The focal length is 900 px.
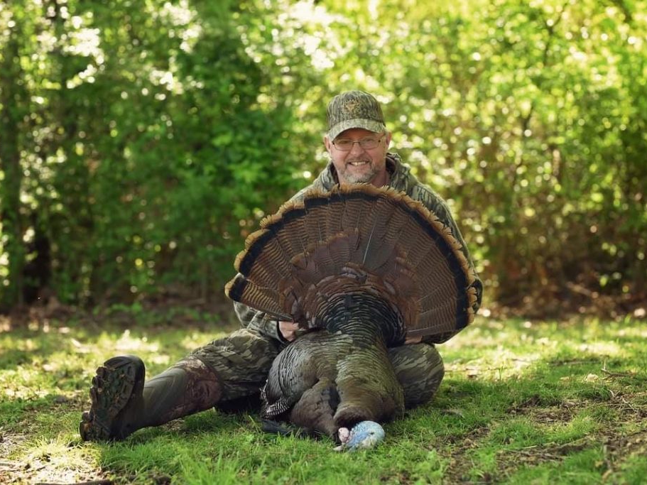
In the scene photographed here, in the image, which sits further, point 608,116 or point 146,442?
point 608,116

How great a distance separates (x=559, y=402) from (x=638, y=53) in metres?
5.60

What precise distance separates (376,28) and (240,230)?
8.70 feet

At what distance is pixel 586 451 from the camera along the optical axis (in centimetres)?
360

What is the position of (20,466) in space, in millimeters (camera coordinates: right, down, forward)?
(-1315, 970, 3933)

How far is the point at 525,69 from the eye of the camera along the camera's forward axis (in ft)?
31.2

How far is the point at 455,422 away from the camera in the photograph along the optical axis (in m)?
4.38

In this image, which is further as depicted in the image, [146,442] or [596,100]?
[596,100]

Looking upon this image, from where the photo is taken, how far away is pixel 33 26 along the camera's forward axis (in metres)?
9.18

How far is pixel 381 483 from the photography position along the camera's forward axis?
3.45m

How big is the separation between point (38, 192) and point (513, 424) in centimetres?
664

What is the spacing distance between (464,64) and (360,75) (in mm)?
1183

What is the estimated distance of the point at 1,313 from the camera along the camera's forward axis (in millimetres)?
9553

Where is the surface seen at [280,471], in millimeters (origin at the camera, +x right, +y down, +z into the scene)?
(-172, 925, 3652)

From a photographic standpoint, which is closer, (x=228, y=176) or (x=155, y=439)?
(x=155, y=439)

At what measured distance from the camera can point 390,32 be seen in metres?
9.64

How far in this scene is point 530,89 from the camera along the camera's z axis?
9.48 metres

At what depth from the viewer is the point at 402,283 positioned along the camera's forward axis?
14.9 feet

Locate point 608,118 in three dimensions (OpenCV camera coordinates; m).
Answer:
(2.95, -1.29, 9.29)

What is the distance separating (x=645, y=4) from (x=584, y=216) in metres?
2.28

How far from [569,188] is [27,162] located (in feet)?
18.7
